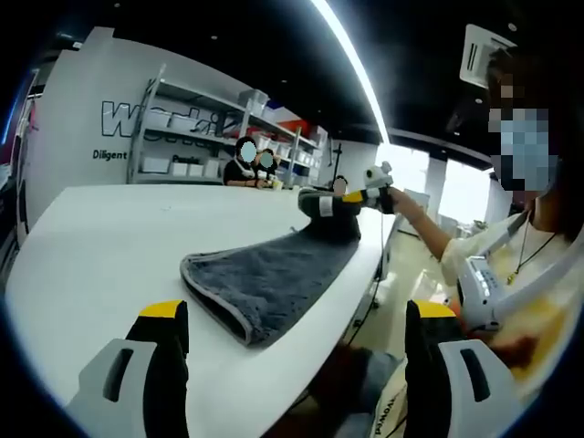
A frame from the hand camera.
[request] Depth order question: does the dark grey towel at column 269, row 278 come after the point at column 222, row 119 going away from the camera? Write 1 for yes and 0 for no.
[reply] 0
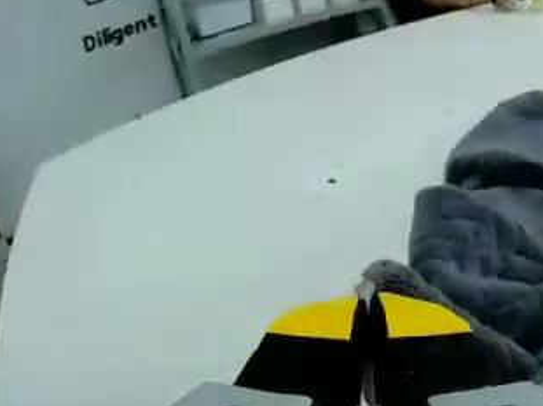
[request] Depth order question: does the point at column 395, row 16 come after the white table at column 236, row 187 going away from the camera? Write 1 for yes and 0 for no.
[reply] 1
